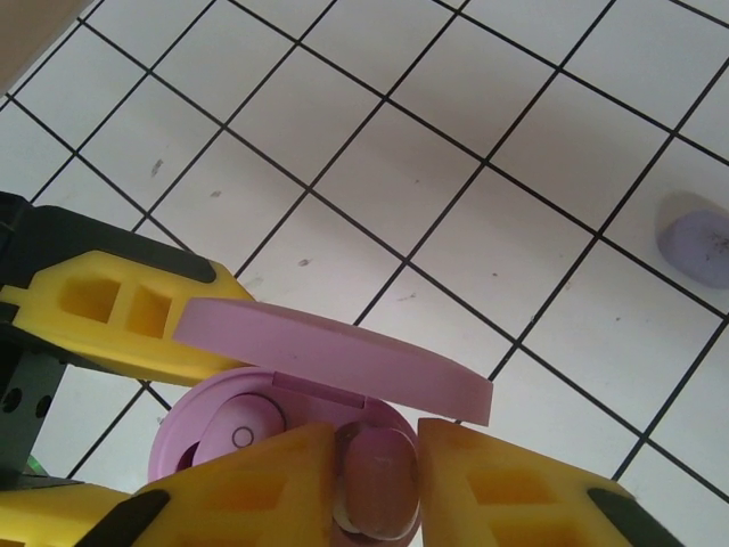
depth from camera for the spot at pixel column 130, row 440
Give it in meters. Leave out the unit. 0.341
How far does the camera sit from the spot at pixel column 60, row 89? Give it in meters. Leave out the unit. 0.422
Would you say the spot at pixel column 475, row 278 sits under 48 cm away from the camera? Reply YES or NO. YES.
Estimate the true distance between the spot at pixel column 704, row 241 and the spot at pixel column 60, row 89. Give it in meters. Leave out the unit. 0.549
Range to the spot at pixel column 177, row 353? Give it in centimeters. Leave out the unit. 9.7
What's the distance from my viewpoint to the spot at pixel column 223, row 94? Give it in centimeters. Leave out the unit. 39.6
